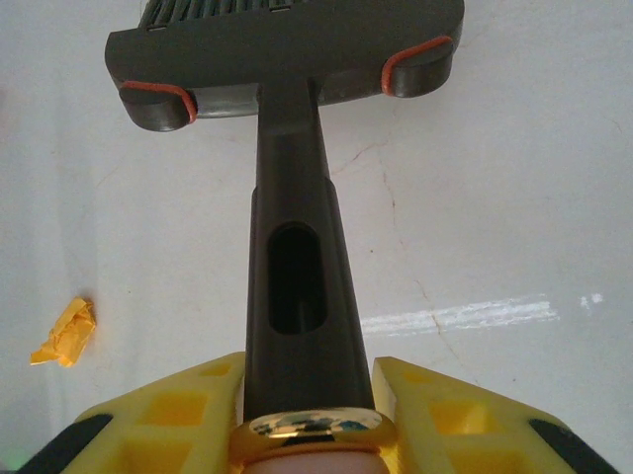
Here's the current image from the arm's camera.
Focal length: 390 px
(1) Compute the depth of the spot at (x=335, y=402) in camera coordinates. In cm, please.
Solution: It's 7.1 cm away.
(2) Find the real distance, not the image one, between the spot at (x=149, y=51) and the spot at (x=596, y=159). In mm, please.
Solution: Straight line: 207 mm.
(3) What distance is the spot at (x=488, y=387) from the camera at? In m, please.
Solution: 0.230 m, roughly.
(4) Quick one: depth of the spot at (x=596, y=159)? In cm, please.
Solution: Close to 18.9 cm.
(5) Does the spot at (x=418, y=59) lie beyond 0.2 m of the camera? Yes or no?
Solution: No.
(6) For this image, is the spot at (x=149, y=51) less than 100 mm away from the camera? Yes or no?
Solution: No.
